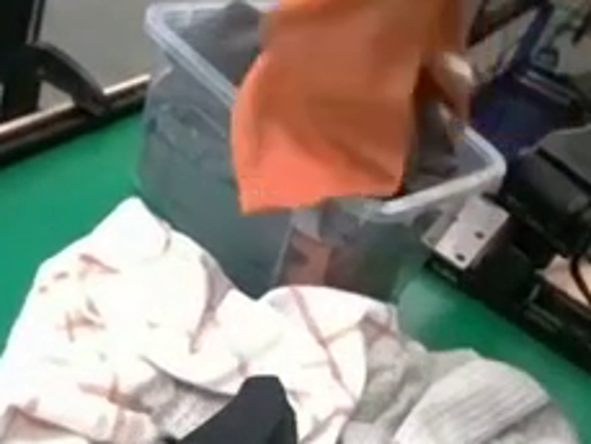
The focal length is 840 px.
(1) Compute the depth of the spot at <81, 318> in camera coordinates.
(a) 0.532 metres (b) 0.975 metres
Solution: (a)
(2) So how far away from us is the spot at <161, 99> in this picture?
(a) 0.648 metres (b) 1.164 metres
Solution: (a)
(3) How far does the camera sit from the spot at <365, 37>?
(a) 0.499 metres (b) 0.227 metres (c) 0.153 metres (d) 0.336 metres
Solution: (a)
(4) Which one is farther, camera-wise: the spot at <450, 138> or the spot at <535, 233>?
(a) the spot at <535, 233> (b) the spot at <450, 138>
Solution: (a)
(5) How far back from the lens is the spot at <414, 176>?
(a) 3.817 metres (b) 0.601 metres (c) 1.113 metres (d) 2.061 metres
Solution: (b)
